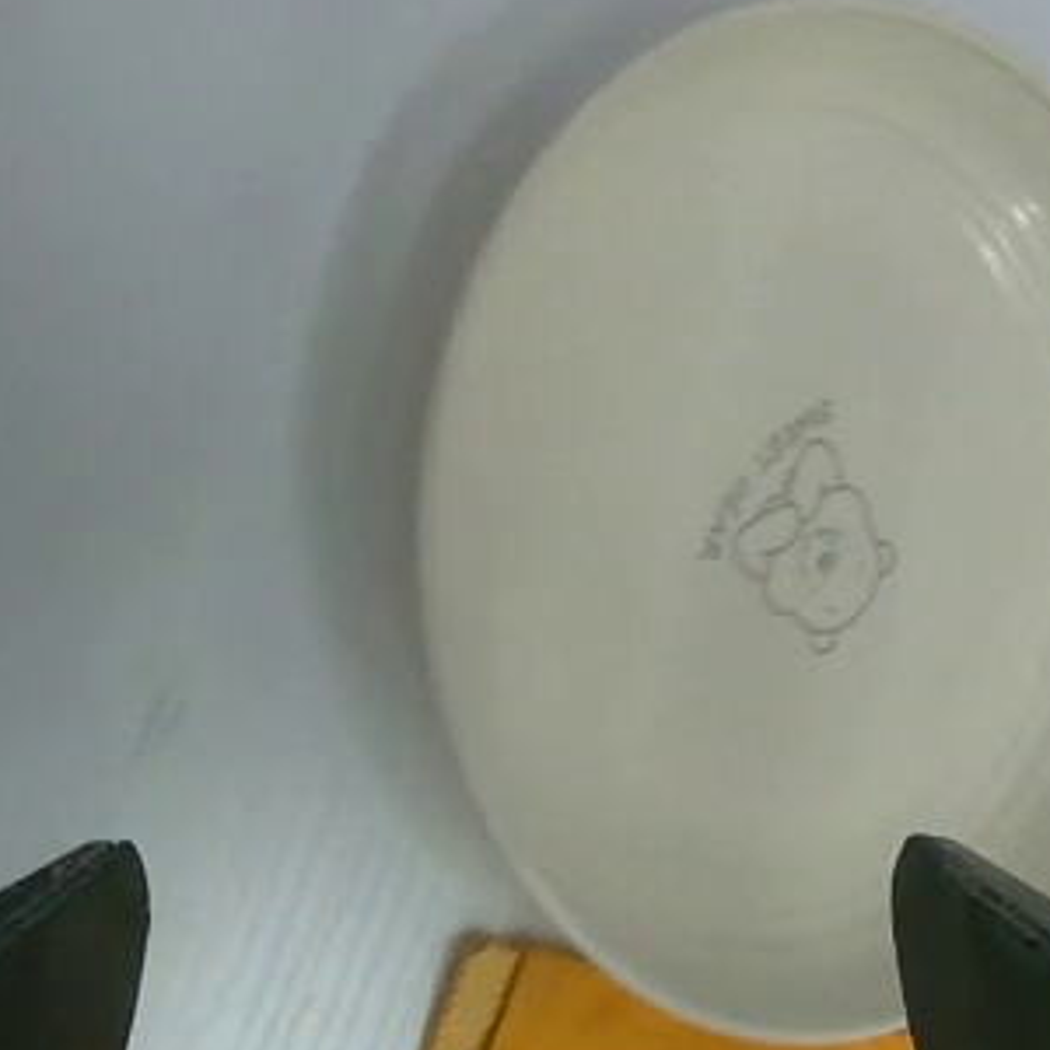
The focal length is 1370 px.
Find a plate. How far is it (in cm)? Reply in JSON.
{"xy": [817, 439], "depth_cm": 28.1}
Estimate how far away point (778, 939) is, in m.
0.29
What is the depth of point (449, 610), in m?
0.25
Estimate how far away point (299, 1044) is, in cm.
24.1
